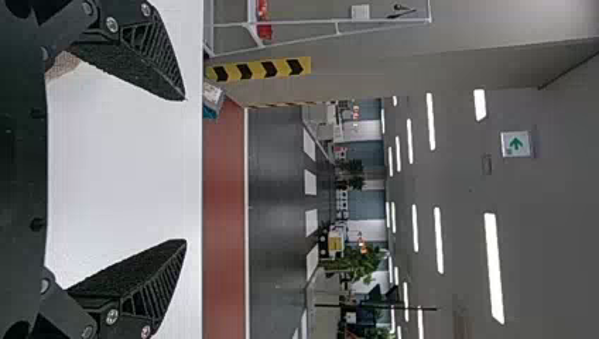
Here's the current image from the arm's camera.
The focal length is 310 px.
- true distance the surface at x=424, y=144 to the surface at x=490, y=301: 406 centimeters.
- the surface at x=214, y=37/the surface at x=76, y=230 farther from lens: The surface at x=214, y=37.
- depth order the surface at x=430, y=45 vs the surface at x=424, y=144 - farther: The surface at x=424, y=144.
